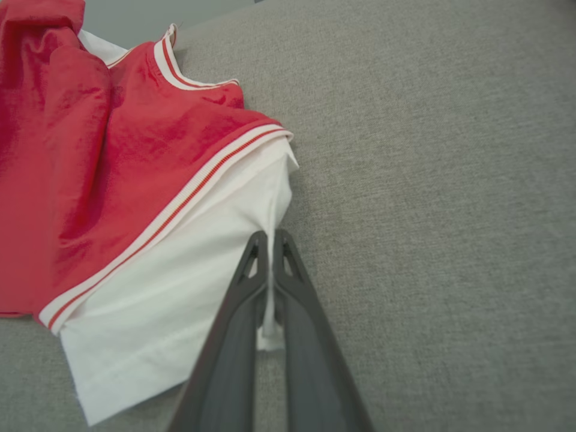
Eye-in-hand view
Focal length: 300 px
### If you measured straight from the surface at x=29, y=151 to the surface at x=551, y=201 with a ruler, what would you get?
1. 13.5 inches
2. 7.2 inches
1.

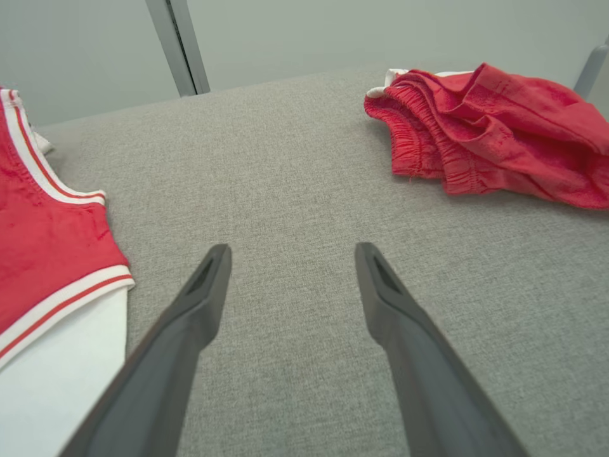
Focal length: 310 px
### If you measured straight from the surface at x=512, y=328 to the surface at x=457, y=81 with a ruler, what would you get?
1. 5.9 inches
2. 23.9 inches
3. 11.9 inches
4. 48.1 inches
1.

